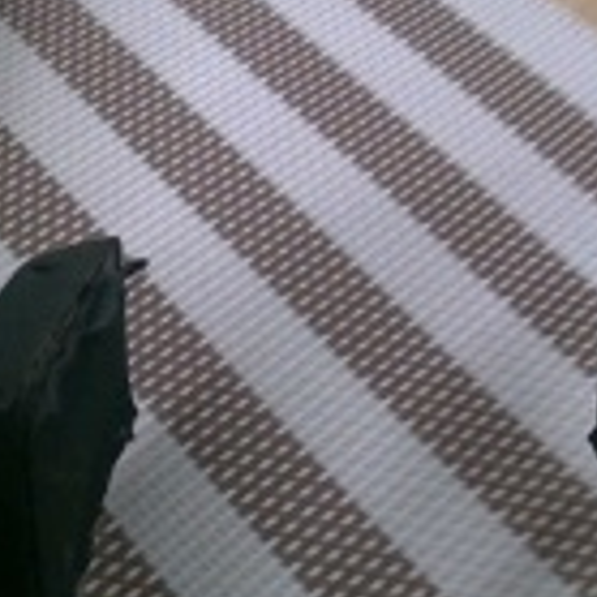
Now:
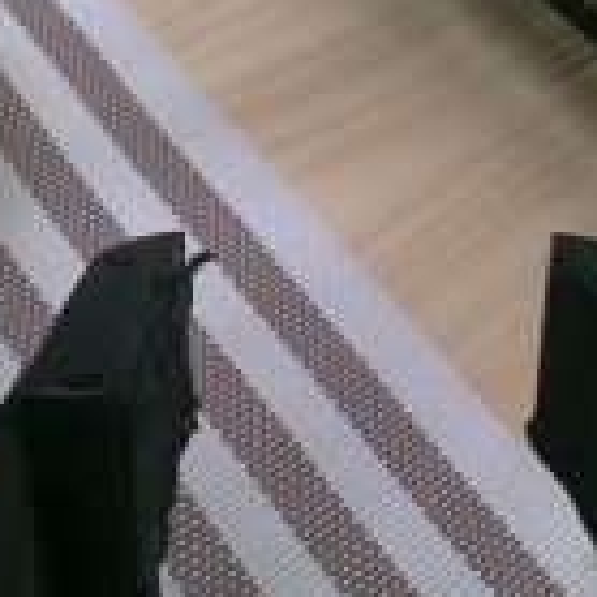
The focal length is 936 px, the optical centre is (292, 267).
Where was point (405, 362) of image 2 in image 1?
[596, 78]
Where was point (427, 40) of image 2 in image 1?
out of view
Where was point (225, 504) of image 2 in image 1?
[390, 257]
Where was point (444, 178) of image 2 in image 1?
out of view
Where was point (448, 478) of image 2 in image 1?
out of view
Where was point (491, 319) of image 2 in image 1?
out of view
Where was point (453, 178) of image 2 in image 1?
out of view
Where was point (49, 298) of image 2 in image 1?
[127, 37]
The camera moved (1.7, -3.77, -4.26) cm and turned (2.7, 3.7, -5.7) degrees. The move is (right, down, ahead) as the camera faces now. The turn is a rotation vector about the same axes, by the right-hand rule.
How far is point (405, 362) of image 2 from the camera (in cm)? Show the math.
In image 1: (596, 78)
Lens distortion: small
With the camera's turn undone = (596, 78) rotated by (-2.7, -3.7, 5.7) degrees = (543, 154)
Parallax in y = 154 − 362 = -208 px
Pixels from centre = 154 − 267 = -113 px
Depth = (focal length × move down − pixels from centre × move ahead) ÷ parallax = (936 × (-3.77) − (-113) × (-4.26)) ÷ (-208) = (-3528.72 − 481.38) ÷ (-208) = -4010.1 ÷ (-208) = 19.3 cm
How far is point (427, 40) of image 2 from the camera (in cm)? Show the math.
In image 1: out of view, so can't triangulate
Estimated depth ≈ 24.4 cm
